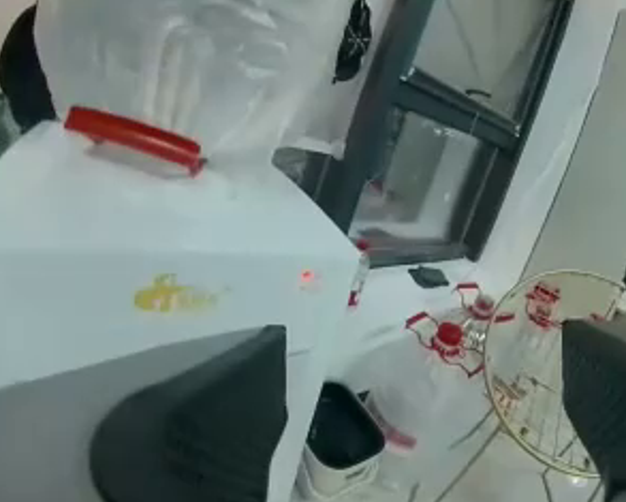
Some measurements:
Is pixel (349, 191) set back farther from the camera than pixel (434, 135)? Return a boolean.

false

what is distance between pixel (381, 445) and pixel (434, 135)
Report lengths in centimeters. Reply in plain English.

The segment joining pixel (381, 445) and pixel (434, 135) has a length of 106.5 centimetres.

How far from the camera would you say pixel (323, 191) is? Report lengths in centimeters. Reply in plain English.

Looking through the camera, pixel (323, 191) is about 104.2 centimetres away.

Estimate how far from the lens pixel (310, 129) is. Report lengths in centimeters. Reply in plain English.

The range from the camera to pixel (310, 129) is 88.4 centimetres.

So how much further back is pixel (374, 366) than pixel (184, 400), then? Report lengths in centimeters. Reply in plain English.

Pixel (374, 366) sits deeper in the scene than pixel (184, 400), by 90.8 centimetres.

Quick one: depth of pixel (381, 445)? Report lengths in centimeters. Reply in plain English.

In camera coordinates, pixel (381, 445) has a depth of 80.7 centimetres.

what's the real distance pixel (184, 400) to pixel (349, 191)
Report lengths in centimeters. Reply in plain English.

The vector from pixel (184, 400) to pixel (349, 191) has a length of 94.4 centimetres.

